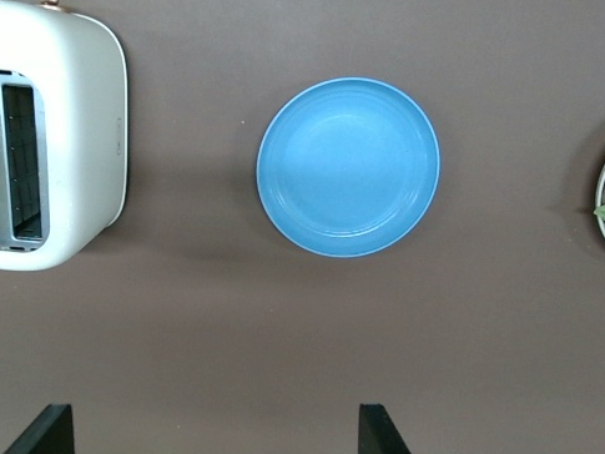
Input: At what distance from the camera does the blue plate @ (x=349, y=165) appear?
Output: The blue plate @ (x=349, y=165) sits 54 centimeters from the camera.
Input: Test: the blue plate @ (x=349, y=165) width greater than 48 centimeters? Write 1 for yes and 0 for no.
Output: 0
